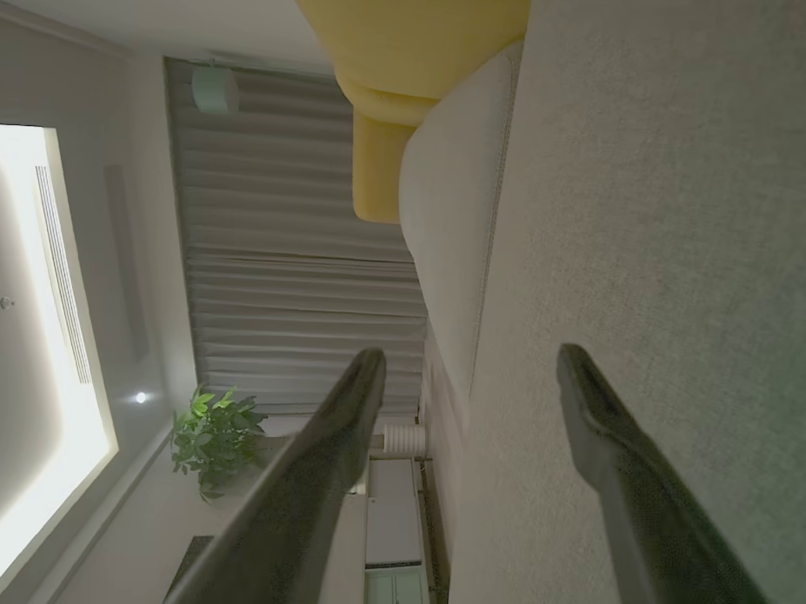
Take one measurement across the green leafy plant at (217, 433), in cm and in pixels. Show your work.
Physical span: about 72.6 cm
Endpoints: (212, 498), (220, 398)
Span in pixels = sqrt((220 - 212)^2 + (498 - 398)^2) = 100 px
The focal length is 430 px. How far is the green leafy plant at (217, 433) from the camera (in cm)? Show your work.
Depth = focal length * physical span / span in pixels = 430 * 72.6 / 100 = 312.2 cm
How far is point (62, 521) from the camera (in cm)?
257.0
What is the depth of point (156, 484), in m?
3.13
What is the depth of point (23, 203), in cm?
227.2
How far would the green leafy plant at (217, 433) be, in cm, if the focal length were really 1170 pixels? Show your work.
Depth = focal length * physical span / span in pixels = 1170 * 72.6 / 100 = 849.4 cm
